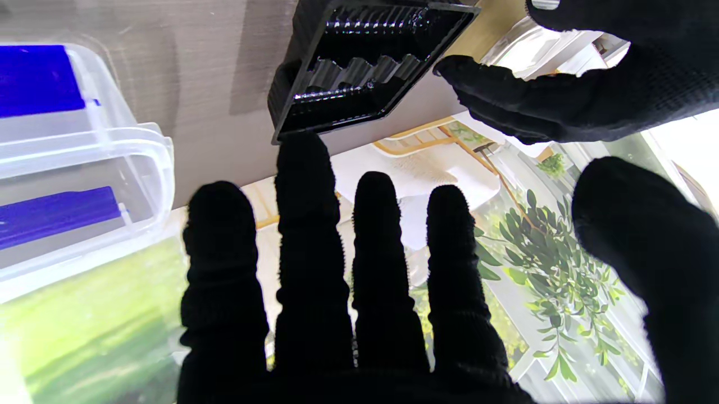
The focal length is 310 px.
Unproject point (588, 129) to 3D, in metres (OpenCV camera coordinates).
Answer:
(0.128, -0.040, 0.176)

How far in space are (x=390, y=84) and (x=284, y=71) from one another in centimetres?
12.7

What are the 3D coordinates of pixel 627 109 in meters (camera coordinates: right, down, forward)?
(0.138, -0.048, 0.161)

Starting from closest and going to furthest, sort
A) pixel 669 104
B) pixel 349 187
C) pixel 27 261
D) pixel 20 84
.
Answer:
1. pixel 20 84
2. pixel 669 104
3. pixel 27 261
4. pixel 349 187

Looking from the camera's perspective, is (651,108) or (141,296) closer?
(651,108)

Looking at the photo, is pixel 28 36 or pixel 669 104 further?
pixel 669 104

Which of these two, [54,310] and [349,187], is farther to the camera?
[349,187]

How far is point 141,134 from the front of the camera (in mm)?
138

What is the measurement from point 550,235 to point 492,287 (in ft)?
0.656

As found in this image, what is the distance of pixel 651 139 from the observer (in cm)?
71.6

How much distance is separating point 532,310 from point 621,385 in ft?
0.595

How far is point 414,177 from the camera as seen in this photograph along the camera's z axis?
51.9 cm

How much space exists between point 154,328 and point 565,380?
543 mm

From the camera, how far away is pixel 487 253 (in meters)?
0.498

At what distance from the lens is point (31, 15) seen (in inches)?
4.97

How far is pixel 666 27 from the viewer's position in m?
0.138

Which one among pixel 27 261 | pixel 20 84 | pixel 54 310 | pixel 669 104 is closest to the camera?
pixel 20 84

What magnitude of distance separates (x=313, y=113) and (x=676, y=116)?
261mm

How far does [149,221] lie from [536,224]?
1.957ft

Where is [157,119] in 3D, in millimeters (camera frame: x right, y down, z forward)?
(-154, -59, 224)

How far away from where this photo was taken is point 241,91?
245 mm

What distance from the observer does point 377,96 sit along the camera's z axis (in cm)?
34.2

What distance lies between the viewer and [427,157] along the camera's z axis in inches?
21.76
